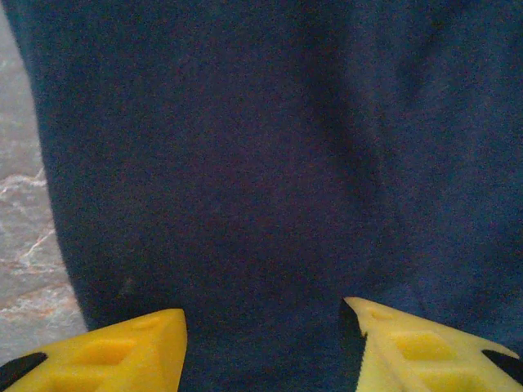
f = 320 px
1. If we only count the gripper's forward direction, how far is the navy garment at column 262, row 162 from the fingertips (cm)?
about 2.4 centimeters
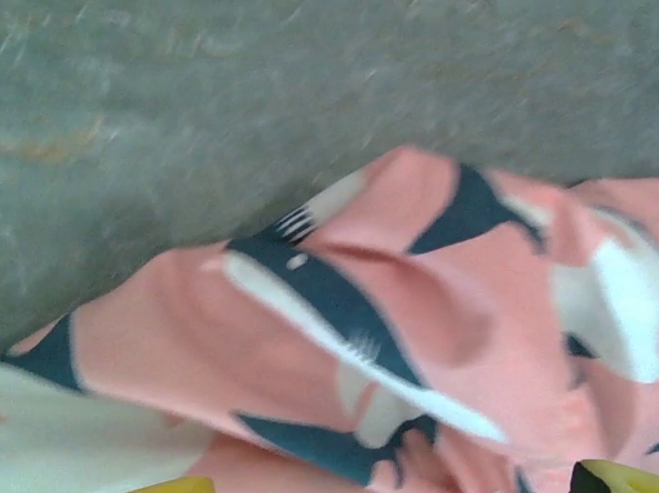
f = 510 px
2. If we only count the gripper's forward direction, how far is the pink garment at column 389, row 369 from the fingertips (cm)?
about 5.7 centimeters
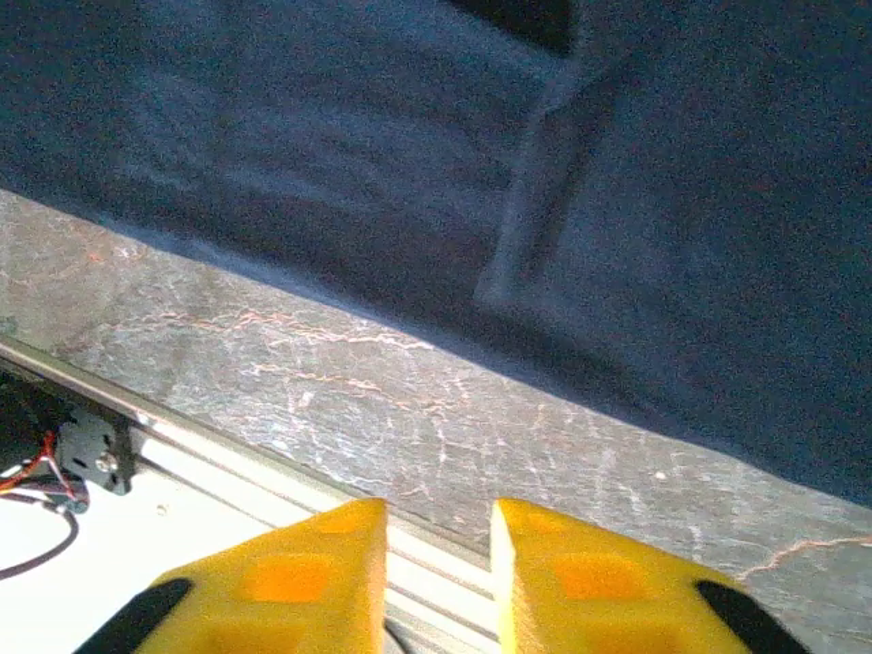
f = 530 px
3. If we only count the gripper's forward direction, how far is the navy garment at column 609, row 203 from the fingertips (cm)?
about 11.0 centimeters
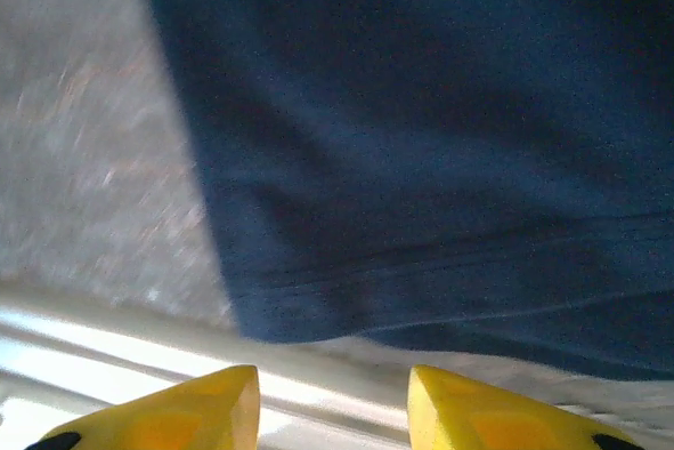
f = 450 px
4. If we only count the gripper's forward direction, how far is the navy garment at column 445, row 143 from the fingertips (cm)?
about 4.3 centimeters
